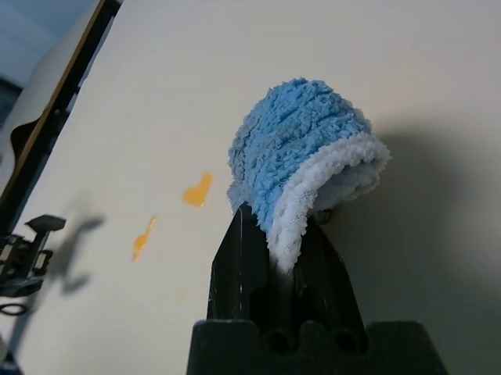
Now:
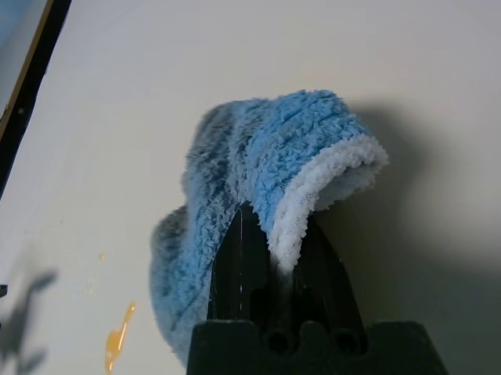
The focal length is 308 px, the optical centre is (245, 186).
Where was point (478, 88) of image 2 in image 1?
[370, 65]
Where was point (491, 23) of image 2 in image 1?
[379, 34]
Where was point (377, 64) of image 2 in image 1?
[326, 56]
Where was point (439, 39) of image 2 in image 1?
[357, 42]
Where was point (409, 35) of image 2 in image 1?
[343, 40]
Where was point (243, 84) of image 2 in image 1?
[248, 72]
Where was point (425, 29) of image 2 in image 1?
[351, 37]
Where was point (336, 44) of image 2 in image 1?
[306, 46]
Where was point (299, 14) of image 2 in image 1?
[287, 29]
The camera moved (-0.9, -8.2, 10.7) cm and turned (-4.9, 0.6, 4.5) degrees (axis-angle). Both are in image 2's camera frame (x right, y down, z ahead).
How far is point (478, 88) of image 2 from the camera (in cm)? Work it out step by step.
In image 1: (370, 65)
Lens distortion: small
Without the rotation = (370, 65) rotated by (4.9, -0.6, -4.5) degrees = (360, 24)
Shift in x = 360 - 478 = -118 px
Pixels from centre = 360 - 245 = 115 px
Depth = (focal length · move right - pixels from centre · move ahead) / shift = (308 · (-0.9) - 115 · 10.7) / (-118) = (-277.2 - 1230.5) / (-118) = -1507.7 / (-118) = 12.8 cm
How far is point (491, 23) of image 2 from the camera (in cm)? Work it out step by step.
In image 1: (379, 34)
Lens distortion: small
Without the rotation = (379, 34) rotated by (4.9, -0.6, -4.5) degrees = (368, -10)
Shift in x = 368 - 491 = -123 px
Pixels from centre = 368 - 245 = 123 px
Depth = (focal length · move right - pixels from centre · move ahead) / shift = (308 · (-0.9) - 123 · 10.7) / (-123) = (-277.2 - 1316.1) / (-123) = -1593.3 / (-123) = 13.0 cm
